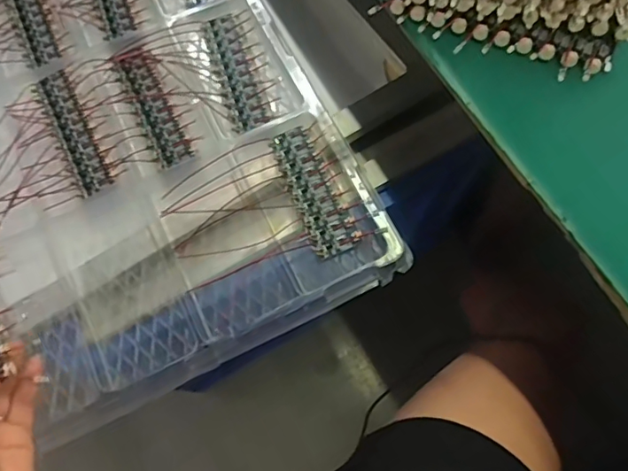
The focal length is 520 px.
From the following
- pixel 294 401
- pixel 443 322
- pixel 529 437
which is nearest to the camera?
pixel 529 437

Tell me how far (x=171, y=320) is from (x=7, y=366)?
0.444 feet

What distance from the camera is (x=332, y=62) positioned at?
23.15 inches

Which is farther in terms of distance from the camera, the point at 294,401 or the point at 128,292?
the point at 294,401

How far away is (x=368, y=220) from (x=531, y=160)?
0.166 meters

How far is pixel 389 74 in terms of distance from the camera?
0.582 m

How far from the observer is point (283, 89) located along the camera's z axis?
55.3 cm

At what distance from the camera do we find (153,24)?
1.893ft

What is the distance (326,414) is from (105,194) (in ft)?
2.075

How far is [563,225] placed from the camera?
1.107ft

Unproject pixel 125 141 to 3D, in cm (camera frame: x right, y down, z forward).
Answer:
(-19.5, -9.7, 53.2)

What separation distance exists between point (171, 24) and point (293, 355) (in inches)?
24.84

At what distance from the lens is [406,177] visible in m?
0.800

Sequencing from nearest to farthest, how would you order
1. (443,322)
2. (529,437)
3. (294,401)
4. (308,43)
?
1. (529,437)
2. (308,43)
3. (443,322)
4. (294,401)

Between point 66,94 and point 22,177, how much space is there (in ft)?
0.333

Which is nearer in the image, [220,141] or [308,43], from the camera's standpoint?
[220,141]

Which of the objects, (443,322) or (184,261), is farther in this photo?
(443,322)

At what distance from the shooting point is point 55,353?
471mm

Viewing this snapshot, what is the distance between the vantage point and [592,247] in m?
0.335

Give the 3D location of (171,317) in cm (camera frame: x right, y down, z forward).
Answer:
(-13.3, 7.6, 48.0)

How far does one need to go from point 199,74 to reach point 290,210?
0.605ft

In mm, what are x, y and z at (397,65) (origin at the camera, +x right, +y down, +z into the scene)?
(93, -190, 580)

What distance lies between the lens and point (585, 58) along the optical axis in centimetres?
36.3
